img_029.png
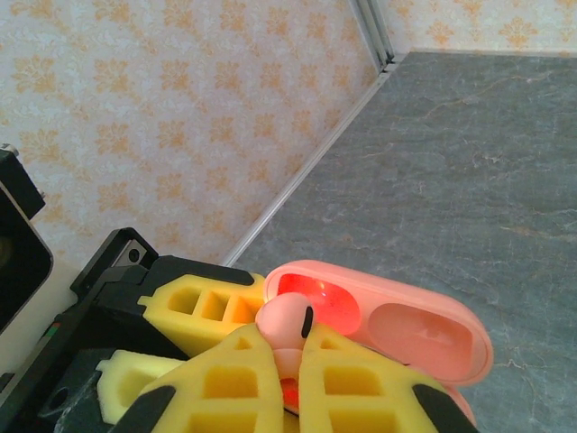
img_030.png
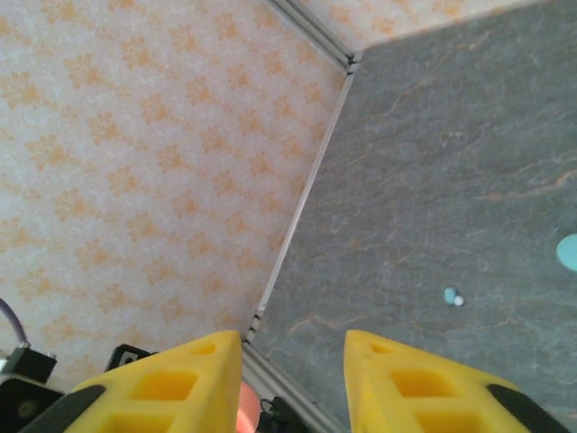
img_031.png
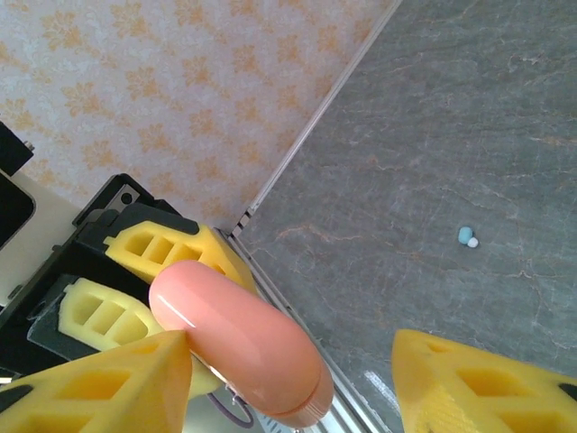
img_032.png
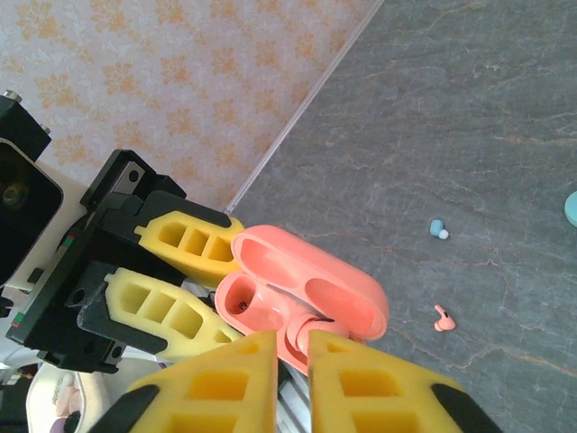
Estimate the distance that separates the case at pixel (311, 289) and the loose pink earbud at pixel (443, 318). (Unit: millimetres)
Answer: 340
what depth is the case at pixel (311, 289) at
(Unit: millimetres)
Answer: 121
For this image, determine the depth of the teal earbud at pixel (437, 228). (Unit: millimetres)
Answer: 445
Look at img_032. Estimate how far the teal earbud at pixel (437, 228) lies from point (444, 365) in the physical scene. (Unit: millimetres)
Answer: 161
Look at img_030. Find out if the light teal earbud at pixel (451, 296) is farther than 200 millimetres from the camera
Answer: yes
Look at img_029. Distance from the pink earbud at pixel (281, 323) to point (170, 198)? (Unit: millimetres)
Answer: 602
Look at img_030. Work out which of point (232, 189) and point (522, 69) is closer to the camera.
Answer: point (522, 69)
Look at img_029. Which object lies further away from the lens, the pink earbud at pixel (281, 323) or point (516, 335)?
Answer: point (516, 335)
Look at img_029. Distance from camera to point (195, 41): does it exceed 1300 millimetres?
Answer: no
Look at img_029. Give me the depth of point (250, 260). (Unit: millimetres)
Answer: 653
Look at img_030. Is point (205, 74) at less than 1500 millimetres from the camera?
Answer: yes
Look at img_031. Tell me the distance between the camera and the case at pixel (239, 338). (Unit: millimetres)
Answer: 87
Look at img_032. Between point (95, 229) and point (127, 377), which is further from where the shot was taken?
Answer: point (127, 377)
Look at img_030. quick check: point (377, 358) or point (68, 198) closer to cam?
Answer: point (377, 358)
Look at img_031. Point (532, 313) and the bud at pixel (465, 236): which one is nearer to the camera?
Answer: point (532, 313)
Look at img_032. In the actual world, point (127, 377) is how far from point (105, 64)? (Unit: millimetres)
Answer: 540
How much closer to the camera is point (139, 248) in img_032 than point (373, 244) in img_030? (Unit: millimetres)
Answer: 442
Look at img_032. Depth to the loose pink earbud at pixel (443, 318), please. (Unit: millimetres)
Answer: 402
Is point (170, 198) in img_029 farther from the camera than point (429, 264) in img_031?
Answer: yes
